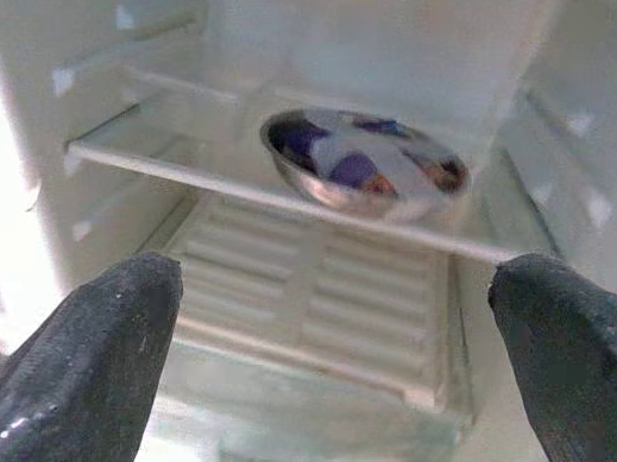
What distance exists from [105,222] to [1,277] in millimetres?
106

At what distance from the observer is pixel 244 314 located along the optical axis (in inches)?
17.54

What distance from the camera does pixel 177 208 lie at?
539mm

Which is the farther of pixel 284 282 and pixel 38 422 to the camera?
pixel 284 282

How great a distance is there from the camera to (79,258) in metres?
0.370

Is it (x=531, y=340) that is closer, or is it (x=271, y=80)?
(x=531, y=340)

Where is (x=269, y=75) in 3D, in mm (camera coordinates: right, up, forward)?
(-44, 173, 537)

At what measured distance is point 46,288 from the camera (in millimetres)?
341

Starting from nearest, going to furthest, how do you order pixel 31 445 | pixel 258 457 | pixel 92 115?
pixel 31 445 < pixel 92 115 < pixel 258 457

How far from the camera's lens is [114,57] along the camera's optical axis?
0.359 m

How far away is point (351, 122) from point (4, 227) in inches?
10.25

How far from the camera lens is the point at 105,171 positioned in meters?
0.378

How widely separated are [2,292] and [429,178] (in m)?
0.293

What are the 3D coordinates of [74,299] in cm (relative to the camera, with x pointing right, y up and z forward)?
(-3.5, -1.0, 7.1)

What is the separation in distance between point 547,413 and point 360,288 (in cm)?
41.4

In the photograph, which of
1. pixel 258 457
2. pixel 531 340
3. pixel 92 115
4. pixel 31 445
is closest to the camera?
pixel 31 445

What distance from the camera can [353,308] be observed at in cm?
47.0

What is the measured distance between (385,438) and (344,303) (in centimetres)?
13.0

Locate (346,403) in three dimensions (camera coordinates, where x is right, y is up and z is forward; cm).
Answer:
(3.2, -14.8, 40.6)

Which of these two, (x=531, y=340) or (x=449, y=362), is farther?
(x=449, y=362)

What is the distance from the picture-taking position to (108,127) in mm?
370

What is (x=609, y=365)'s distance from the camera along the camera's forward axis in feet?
0.214

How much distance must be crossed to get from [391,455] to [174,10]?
45.2cm
